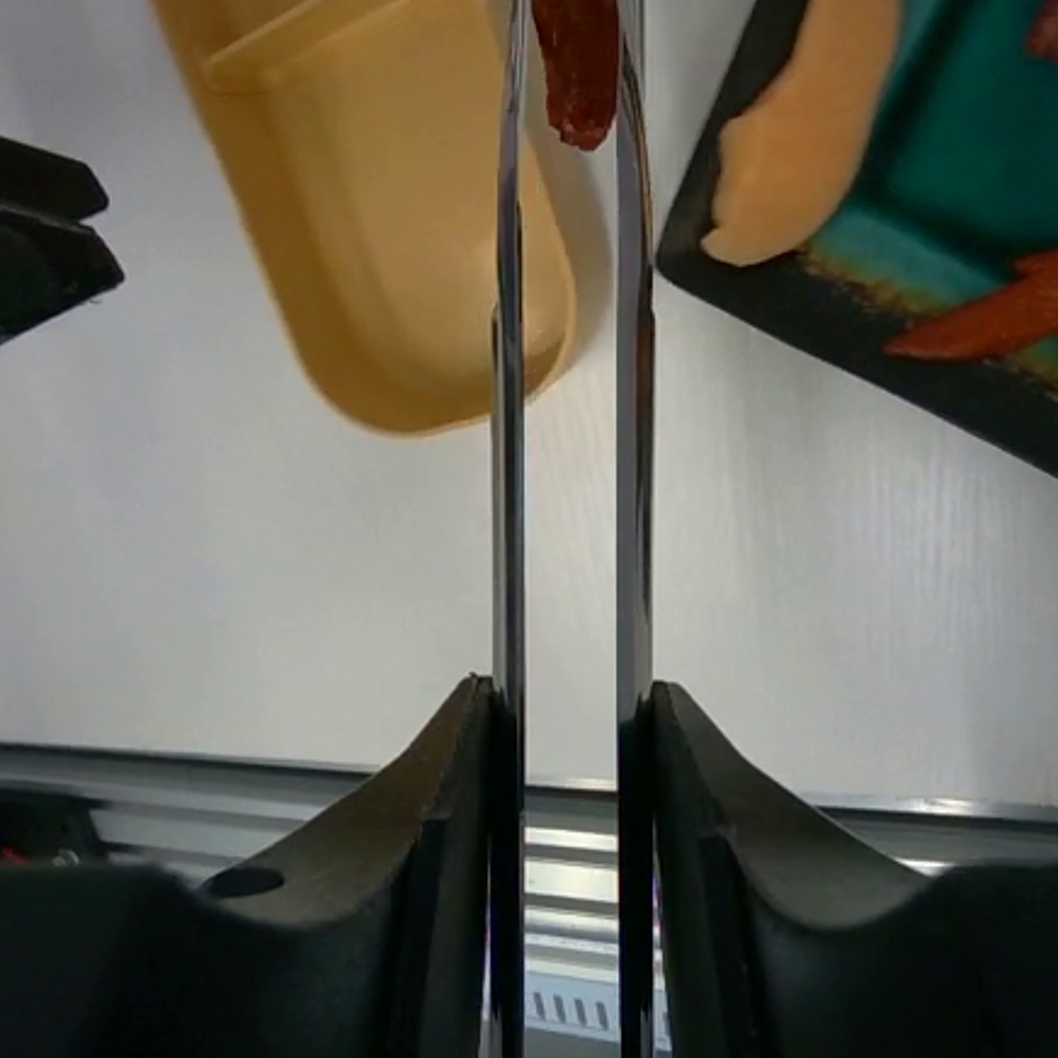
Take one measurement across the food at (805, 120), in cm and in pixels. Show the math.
Actual size ~ 3.2 cm
Edge pixels: (753, 105), (867, 139)
Apparent size = sqrt((867 - 753)**2 + (139 - 105)**2) = 119 px
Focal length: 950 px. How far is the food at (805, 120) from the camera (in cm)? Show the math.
Distance from the camera = focal length * actual size / apparent size = 950 * 3.2 / 119 = 25.5 cm
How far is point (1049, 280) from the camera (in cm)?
25.3
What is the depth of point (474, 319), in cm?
32.9
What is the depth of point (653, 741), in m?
0.127
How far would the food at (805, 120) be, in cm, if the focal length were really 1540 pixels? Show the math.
Distance from the camera = focal length * actual size / apparent size = 1540 * 3.2 / 119 = 41.4 cm
